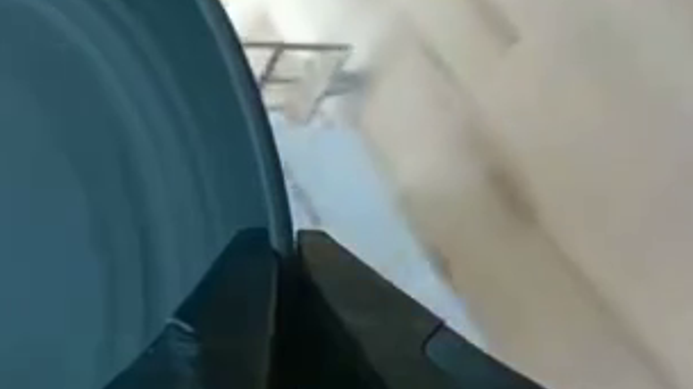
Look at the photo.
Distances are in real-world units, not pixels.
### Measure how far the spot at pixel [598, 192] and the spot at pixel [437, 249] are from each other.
10.4 cm

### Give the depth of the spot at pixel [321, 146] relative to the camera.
35.3 cm

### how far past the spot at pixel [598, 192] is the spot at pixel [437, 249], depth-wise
8.2 cm

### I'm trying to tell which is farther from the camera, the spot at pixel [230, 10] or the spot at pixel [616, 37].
the spot at pixel [230, 10]

